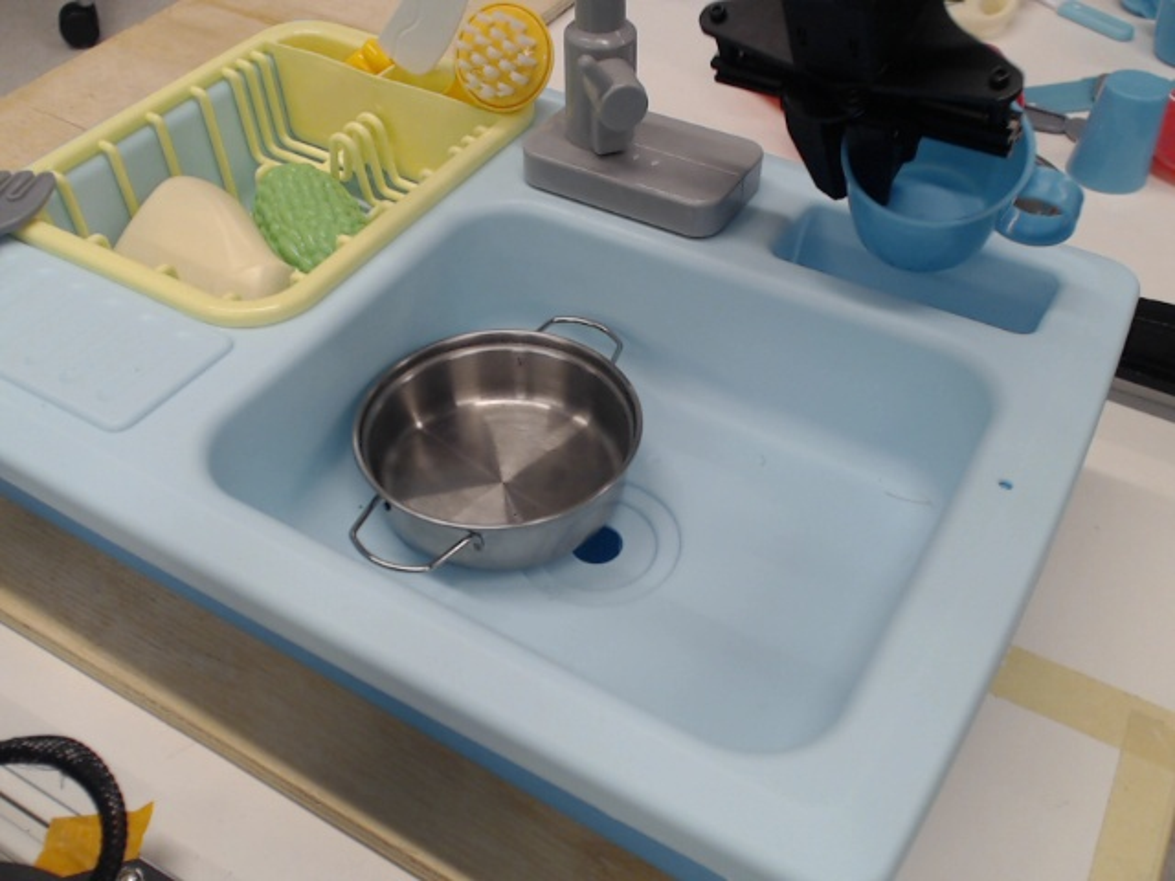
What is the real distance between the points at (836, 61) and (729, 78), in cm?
5.5
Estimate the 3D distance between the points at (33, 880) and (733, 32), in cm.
30.3
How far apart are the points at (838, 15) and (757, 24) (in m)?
0.05
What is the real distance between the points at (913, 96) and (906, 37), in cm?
1.9
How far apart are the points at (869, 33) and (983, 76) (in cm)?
3.7
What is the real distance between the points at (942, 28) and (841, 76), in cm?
3.2
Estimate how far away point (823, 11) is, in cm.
31.0
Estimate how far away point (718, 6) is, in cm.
35.8
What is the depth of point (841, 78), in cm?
33.2
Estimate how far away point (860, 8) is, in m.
0.30
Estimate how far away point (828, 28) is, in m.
0.32
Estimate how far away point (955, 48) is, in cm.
32.3
